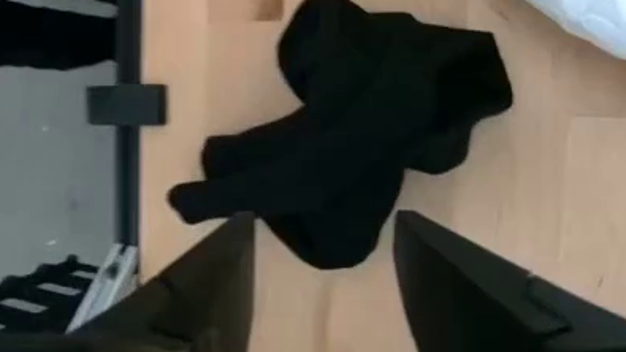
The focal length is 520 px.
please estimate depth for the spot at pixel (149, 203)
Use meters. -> The spot at pixel (149, 203) appears at a camera distance of 0.315 m.
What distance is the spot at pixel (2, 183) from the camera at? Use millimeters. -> The camera sees the spot at pixel (2, 183) at a depth of 1492 mm.
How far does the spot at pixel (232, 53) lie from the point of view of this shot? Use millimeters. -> Seen from the camera, the spot at pixel (232, 53) lies at a depth of 284 mm.
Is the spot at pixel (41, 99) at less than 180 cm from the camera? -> Yes.
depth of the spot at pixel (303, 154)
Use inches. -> Relative to the camera, the spot at pixel (303, 154) sits at a depth of 9.1 in.
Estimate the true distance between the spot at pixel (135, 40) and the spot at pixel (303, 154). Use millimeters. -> From the spot at pixel (135, 40) to the spot at pixel (303, 154) it is 147 mm.
